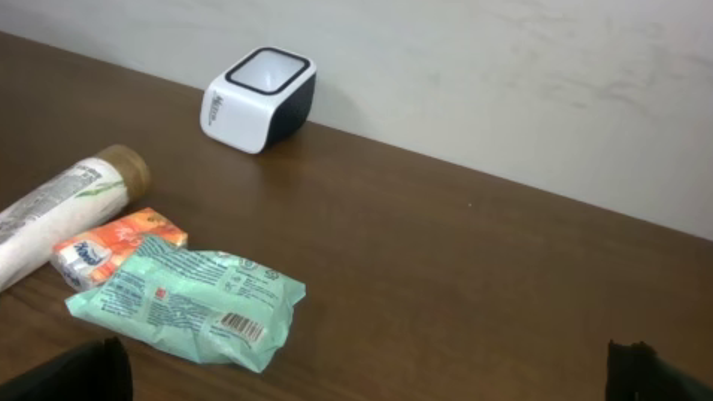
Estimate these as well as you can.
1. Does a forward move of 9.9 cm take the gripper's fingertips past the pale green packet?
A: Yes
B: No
B
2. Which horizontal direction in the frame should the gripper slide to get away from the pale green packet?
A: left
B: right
B
